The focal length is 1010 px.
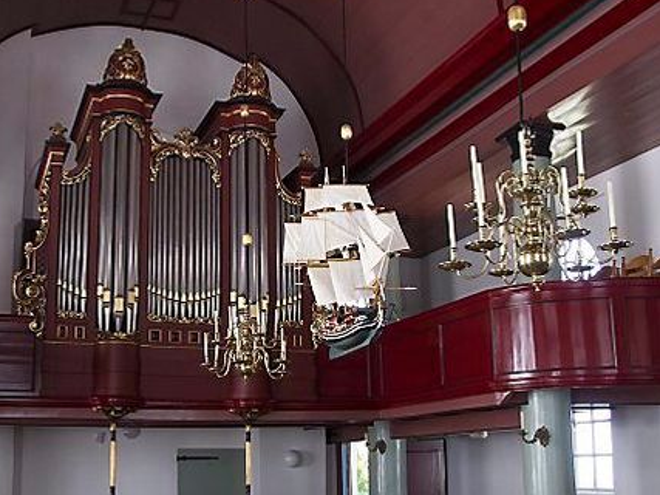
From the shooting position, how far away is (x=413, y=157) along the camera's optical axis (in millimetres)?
12964

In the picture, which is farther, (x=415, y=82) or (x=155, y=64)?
(x=155, y=64)

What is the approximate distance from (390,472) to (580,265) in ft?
15.6

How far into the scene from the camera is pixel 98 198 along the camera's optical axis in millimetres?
13283

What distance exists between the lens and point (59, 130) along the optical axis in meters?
13.3

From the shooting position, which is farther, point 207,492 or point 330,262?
point 207,492

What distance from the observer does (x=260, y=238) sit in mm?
13863

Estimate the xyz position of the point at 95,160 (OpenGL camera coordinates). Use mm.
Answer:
(-3150, 1166, -13490)

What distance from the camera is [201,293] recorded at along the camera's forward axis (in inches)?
532

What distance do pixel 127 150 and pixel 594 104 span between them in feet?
21.1

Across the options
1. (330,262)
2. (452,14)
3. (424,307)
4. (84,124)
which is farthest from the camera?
(424,307)

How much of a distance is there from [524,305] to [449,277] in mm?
5615

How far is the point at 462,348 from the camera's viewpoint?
11.2 metres

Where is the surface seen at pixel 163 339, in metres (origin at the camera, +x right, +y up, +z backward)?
(-2.20, -1.21, -13.21)

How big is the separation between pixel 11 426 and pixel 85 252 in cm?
320

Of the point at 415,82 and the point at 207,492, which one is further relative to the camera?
the point at 207,492

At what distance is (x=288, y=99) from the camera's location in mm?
16855

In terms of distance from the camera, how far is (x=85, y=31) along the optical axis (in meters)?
15.9

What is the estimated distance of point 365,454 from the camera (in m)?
17.5

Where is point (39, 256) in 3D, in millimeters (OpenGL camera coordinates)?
(-3750, -112, -12941)

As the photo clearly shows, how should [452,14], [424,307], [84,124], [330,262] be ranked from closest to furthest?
[330,262], [452,14], [84,124], [424,307]

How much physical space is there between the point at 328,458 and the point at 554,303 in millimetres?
7842

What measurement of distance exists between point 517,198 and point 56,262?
344 inches
